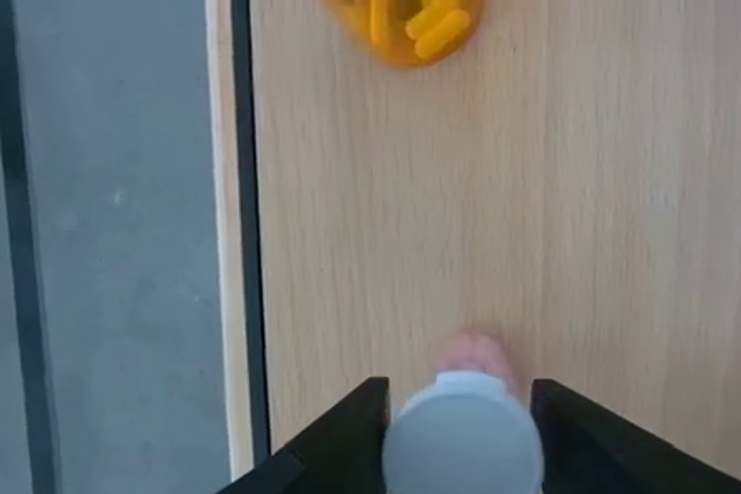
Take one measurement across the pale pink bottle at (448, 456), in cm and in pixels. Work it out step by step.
Actual size ≈ 2.6 cm
Edge pixels: (382, 456), (542, 456)
Apparent size = 542 - 382 = 160 px
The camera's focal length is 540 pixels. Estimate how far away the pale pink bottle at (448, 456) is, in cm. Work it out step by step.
Depth = focal length * actual size / apparent size = 540 * 2.6 / 160 = 8.8 cm
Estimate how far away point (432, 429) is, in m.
0.086
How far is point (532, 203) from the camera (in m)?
0.140
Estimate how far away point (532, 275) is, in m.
0.141
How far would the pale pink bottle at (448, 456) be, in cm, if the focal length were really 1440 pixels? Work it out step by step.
Depth = focal length * actual size / apparent size = 1440 * 2.6 / 160 = 23.4 cm
